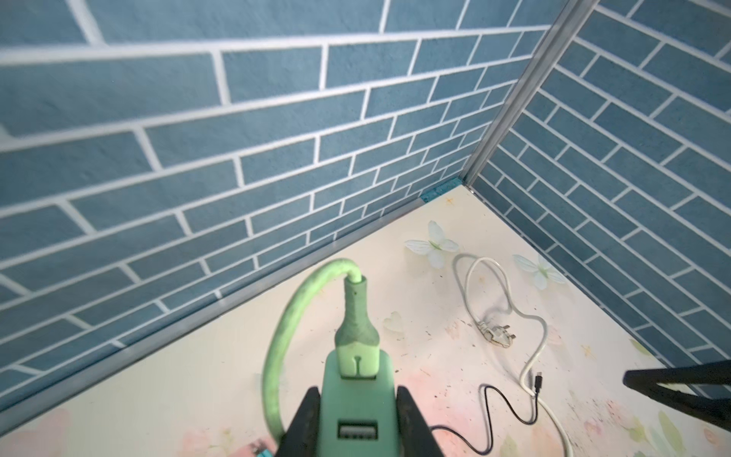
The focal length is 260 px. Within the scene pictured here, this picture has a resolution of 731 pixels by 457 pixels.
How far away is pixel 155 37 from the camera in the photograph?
0.510 ft

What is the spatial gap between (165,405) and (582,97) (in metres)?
0.791

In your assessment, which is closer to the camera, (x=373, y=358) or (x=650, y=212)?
(x=373, y=358)

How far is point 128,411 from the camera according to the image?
29.1 centimetres

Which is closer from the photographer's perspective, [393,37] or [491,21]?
[393,37]

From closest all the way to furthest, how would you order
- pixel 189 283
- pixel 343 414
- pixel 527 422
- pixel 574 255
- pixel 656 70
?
pixel 343 414
pixel 189 283
pixel 527 422
pixel 656 70
pixel 574 255

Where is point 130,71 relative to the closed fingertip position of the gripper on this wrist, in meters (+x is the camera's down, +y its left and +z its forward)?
(-0.155, 0.138, 0.065)

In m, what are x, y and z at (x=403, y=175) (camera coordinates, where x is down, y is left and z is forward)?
(-0.132, -0.091, 0.488)

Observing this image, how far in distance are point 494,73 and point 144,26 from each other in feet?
1.590

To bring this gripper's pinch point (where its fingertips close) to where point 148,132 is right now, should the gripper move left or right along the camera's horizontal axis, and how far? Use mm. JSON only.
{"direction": "left", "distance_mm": 150}

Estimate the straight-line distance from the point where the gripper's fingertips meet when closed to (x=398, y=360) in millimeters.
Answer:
312

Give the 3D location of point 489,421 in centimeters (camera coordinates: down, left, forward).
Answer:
(22.5, -18.9, 36.0)

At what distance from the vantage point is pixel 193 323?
366mm

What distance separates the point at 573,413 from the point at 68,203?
640mm

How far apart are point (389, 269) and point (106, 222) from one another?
1.224 feet

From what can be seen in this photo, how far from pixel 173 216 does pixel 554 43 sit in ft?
2.139

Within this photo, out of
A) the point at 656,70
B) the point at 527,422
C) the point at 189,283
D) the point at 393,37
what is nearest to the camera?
the point at 393,37

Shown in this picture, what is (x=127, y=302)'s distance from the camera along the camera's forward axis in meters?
0.288

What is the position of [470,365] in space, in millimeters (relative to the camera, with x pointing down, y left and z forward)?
(168, -179, 400)

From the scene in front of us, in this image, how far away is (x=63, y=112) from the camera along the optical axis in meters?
0.153

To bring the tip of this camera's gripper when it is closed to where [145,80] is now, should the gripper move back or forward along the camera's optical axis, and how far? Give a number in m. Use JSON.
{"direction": "forward", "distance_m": 0.072}

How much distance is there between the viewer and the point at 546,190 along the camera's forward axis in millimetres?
573

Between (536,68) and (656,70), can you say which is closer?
(656,70)

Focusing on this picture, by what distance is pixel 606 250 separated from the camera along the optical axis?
530 millimetres

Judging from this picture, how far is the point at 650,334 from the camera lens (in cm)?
52.8

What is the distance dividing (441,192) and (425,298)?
30.3 centimetres

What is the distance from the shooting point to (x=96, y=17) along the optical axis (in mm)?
137
